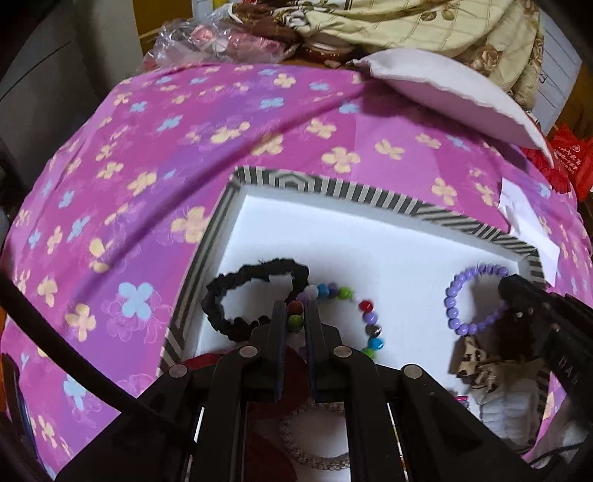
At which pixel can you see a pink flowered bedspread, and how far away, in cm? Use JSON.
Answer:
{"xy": [230, 122], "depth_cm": 25.6}

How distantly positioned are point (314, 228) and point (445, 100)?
290 mm

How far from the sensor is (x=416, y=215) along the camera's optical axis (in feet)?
0.562

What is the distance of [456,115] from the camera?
26.4 centimetres

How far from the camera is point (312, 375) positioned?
71 mm

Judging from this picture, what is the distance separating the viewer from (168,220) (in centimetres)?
18.3

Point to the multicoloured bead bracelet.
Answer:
(369, 321)

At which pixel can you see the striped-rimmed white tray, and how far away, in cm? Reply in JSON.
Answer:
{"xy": [334, 187], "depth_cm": 16.9}

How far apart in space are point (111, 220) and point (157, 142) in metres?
0.142

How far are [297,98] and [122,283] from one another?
332 mm

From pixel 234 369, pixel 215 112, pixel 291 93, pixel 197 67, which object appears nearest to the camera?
pixel 234 369

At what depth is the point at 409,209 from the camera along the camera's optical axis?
0.169 m

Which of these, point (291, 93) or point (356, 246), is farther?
point (291, 93)

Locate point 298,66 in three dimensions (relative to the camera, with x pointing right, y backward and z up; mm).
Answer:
(3, -372, 389)

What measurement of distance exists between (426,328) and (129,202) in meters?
0.283

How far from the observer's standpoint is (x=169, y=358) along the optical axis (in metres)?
0.107

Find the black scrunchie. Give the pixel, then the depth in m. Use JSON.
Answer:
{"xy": [220, 294], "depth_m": 0.148}

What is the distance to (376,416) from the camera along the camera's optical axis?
4.8 cm

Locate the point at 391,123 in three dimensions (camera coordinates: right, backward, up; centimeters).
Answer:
(13.8, -27.8, 18.5)

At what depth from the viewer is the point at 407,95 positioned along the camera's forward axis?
27.2cm

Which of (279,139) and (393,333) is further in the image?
(279,139)
